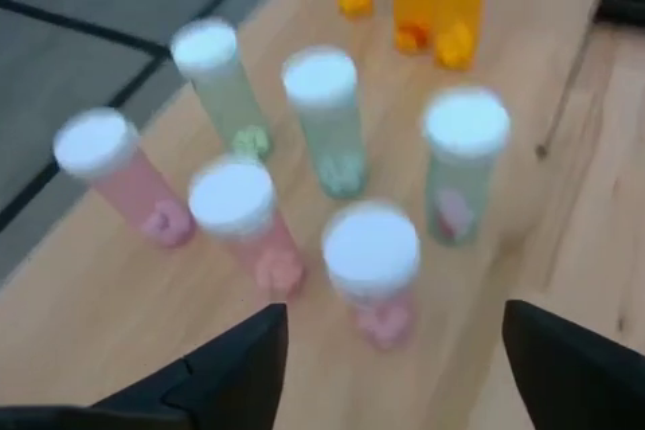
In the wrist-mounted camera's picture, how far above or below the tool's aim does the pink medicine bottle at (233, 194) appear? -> Go 2.5 centimetres up.
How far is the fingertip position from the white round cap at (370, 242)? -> I'd put it at 2.3 centimetres.
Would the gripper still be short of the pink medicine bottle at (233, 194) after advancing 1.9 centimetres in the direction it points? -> yes
